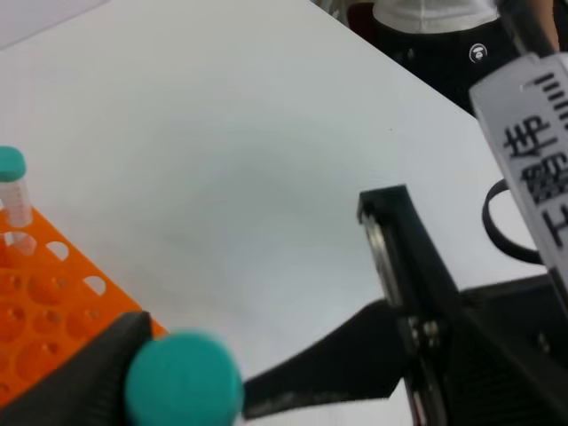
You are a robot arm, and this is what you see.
(1) Say how far the rack at (35, 311) is from pixel (81, 402). In cm, please.
Solution: ~27.5 cm
(2) The rack at (35, 311) nearer to the lens than pixel (292, 204)?
Solution: yes
(3) What depth would a depth sensor at the camera report for pixel (301, 222), in cm?
Solution: Pixel (301, 222) sits about 48.4 cm away.
(4) Distance of pixel (200, 179) from the lens, in cm?
Solution: Maybe 48.0 cm.
